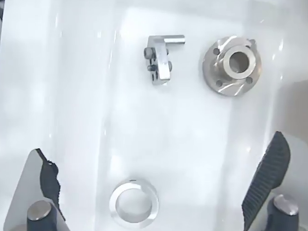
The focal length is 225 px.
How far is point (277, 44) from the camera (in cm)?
21.9
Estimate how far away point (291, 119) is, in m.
0.21
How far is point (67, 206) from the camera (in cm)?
22.2
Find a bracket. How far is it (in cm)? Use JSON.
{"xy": [160, 59], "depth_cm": 19.9}
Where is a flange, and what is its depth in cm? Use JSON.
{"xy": [231, 65], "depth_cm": 20.4}
